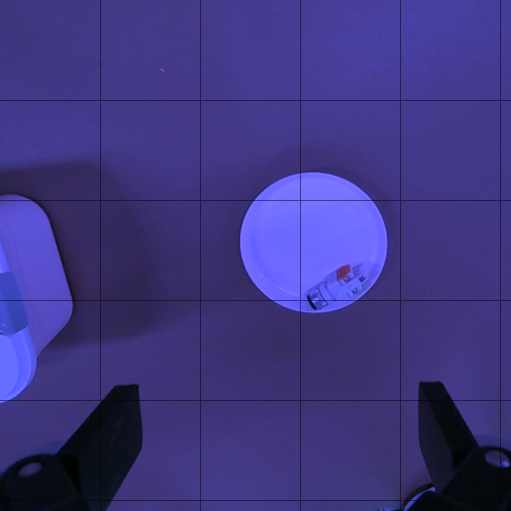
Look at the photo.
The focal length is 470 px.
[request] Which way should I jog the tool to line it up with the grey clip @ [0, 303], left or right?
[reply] left
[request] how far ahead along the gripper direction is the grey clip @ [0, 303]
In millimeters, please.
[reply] ~319 mm
